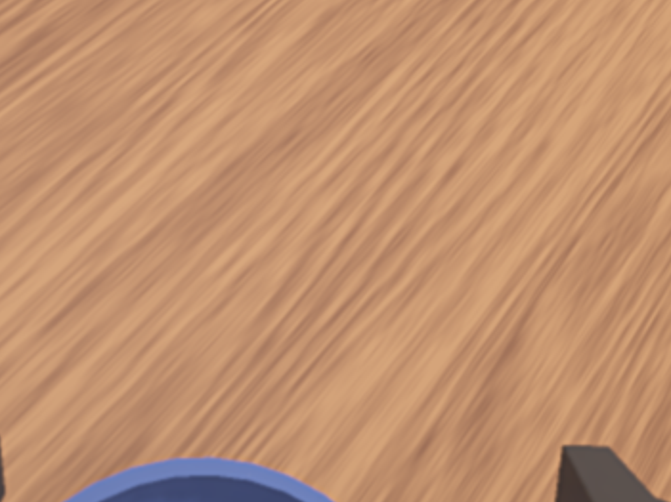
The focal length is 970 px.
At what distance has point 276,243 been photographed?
214 millimetres

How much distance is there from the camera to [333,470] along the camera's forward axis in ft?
0.65

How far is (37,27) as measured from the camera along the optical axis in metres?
0.21

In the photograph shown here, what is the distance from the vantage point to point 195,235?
207mm

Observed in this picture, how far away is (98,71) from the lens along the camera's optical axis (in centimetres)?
21.4

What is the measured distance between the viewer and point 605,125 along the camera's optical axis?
0.27 m

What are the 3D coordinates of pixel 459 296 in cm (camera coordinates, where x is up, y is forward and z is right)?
(-1.1, 22.9, 2.9)

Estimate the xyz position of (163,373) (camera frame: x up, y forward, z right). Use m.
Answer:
(-0.024, 0.190, -0.034)

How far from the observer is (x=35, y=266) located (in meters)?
0.19

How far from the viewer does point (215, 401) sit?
192mm

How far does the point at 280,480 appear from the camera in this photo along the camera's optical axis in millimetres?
165

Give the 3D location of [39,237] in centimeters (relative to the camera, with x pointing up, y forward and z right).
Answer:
(0.3, 19.1, -5.9)
